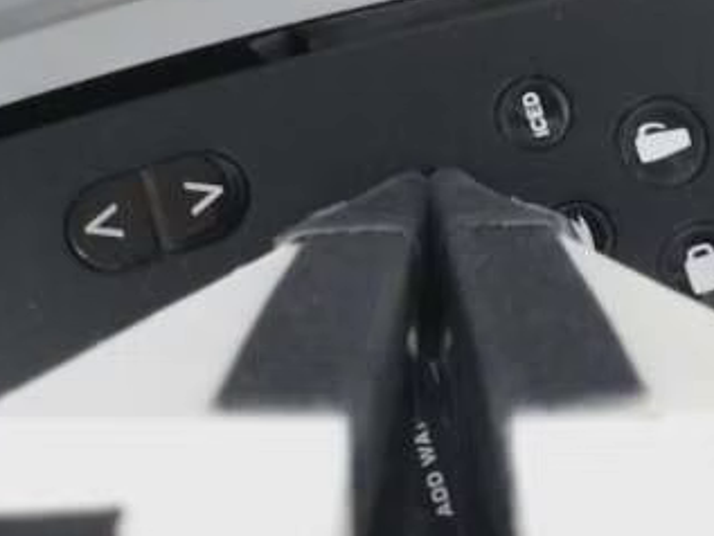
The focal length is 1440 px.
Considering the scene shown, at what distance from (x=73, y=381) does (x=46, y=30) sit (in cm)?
10.8

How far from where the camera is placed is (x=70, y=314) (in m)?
0.168

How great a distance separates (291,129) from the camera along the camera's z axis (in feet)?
0.544

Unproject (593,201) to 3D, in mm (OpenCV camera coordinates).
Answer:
(27, -8, 164)

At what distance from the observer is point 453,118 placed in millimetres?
165

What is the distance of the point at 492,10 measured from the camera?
0.166 meters

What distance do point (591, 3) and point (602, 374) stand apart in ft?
0.328

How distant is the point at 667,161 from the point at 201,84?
0.055 meters

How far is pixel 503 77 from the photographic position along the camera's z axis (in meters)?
0.165

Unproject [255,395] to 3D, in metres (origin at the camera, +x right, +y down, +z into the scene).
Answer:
(-0.005, 0.006, 0.073)

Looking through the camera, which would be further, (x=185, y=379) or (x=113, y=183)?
(x=113, y=183)

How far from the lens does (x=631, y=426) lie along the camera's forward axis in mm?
67

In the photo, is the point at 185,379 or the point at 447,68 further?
the point at 447,68

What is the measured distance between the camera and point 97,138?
6.64 inches

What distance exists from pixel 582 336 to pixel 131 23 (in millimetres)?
106

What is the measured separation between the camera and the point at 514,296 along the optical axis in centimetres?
8.9

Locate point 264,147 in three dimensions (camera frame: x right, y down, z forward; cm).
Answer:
(-1.1, -1.4, 16.6)

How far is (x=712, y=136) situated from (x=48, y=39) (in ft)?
0.262

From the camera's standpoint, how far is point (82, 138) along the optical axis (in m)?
0.169

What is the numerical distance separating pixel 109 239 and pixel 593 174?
56mm
